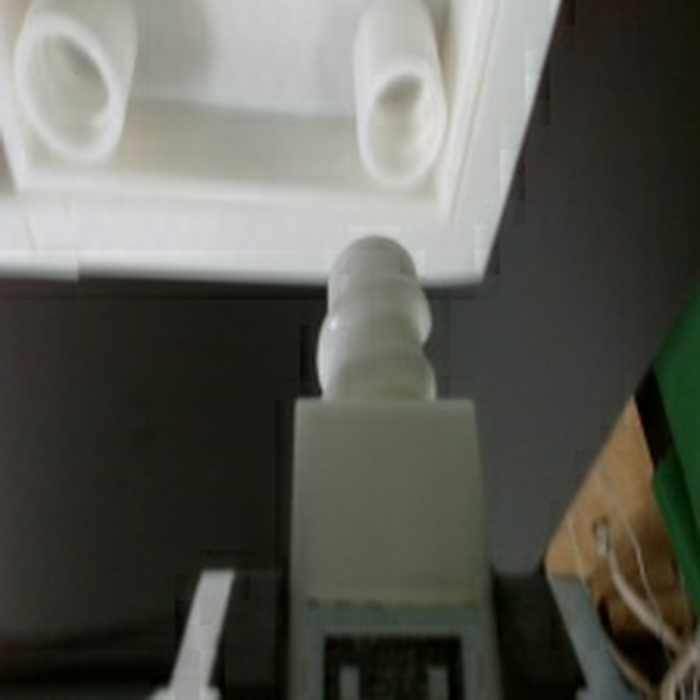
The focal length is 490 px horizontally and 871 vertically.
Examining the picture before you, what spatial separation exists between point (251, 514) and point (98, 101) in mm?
219

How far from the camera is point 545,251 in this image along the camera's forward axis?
10.20 inches

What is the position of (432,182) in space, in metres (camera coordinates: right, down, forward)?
(0.032, -0.037, 0.201)

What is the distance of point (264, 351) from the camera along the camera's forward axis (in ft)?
0.911

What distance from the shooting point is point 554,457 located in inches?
14.09

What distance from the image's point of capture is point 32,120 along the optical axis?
169mm

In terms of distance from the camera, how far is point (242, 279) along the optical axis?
251 millimetres

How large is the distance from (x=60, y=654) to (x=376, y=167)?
1.397 ft

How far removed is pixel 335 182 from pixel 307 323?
3.21 inches

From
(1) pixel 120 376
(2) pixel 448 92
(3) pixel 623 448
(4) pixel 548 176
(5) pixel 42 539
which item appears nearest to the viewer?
(2) pixel 448 92

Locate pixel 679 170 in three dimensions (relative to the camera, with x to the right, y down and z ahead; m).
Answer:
(0.158, -0.048, 0.241)

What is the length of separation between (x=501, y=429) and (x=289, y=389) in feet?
0.475

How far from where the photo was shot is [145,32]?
0.608 ft

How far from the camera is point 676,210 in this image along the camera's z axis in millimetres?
254

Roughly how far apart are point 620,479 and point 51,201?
1977 mm

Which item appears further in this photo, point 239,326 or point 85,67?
point 239,326

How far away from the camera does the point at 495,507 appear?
385 millimetres

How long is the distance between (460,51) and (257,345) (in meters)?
0.146

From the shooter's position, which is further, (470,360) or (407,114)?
(470,360)

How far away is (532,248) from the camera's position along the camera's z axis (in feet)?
0.844

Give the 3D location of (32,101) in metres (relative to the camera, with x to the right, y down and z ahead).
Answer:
(-0.107, -0.046, 0.165)

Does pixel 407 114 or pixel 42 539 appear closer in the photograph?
pixel 407 114

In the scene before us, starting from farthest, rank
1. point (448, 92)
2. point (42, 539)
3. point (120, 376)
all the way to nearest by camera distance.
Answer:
point (42, 539) > point (120, 376) > point (448, 92)
